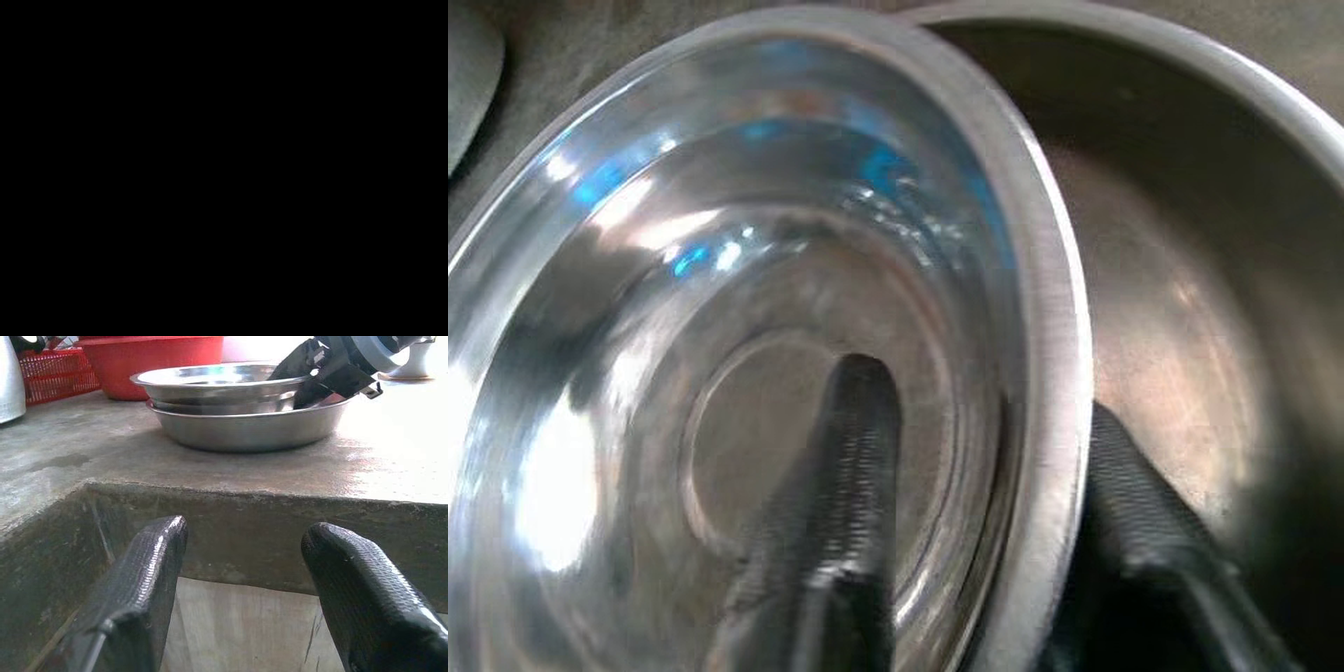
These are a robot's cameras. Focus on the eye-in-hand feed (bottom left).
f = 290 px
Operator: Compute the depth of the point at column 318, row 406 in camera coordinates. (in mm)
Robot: 233
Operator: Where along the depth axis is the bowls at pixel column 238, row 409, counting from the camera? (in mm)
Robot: 212
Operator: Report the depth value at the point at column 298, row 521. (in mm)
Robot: 164
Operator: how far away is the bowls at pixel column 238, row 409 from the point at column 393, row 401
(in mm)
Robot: 262
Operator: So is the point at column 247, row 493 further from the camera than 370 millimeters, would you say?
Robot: no
